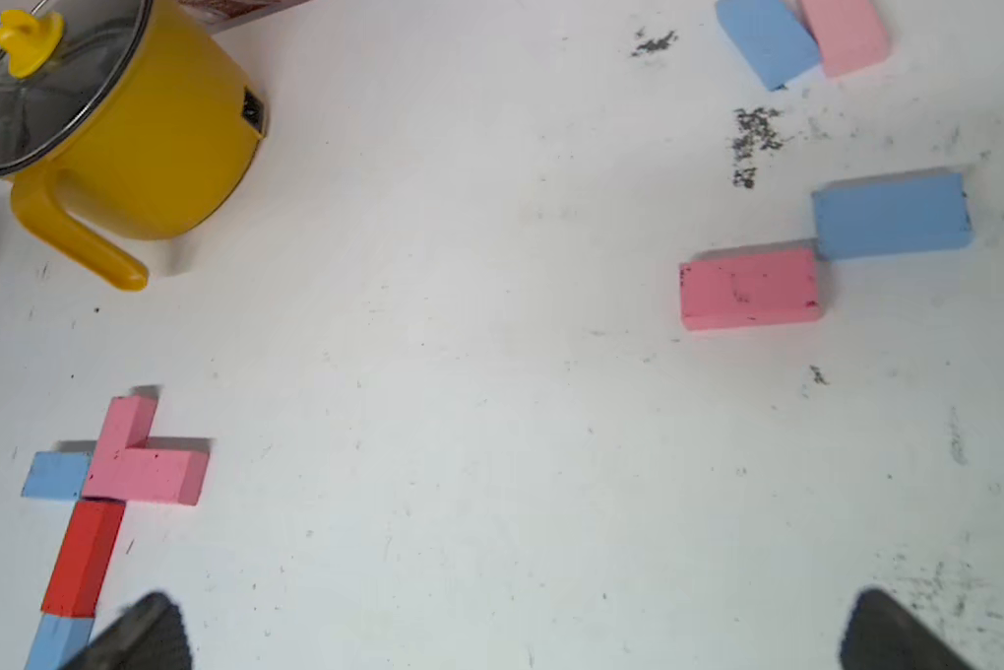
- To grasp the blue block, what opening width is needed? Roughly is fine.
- 35 mm
